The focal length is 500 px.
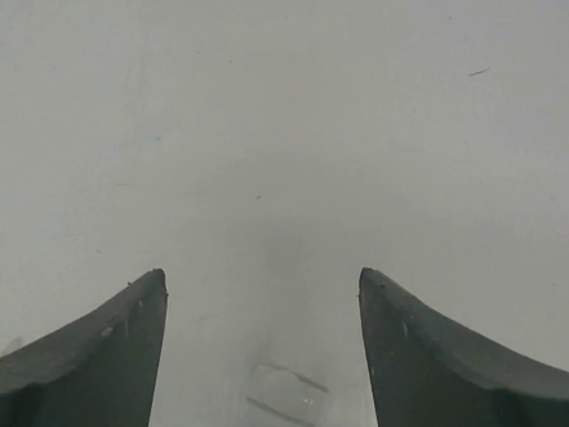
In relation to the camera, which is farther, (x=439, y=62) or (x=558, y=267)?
(x=439, y=62)

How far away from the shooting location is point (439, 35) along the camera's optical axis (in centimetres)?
32.5

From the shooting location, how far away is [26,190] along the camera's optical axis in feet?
0.98

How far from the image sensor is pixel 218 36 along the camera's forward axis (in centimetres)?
33.5

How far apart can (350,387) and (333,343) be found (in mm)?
22

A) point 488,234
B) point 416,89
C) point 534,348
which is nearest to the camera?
point 534,348

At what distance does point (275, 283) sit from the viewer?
0.27 meters

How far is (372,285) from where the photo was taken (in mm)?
135

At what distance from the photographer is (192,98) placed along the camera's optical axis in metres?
0.32

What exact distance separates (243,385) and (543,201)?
0.19 metres

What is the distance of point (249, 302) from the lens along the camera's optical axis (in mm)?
264

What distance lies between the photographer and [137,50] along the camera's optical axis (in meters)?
0.33

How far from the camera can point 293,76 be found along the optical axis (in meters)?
0.32

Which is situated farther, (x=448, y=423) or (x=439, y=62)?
(x=439, y=62)

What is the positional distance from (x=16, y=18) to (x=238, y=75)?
0.17m

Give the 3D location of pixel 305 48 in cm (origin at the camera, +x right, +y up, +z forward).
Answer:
(1.3, 10.7, 32.7)

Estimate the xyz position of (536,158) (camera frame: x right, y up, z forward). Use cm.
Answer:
(14.2, 3.1, 28.8)

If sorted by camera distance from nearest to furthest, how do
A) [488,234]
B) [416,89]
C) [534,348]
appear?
[534,348] < [488,234] < [416,89]

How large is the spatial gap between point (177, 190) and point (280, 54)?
0.11 meters

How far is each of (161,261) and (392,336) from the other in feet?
0.62

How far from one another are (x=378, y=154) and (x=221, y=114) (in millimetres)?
99

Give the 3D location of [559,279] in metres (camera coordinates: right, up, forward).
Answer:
(0.141, -0.034, 0.260)

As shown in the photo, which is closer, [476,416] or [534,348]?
[476,416]
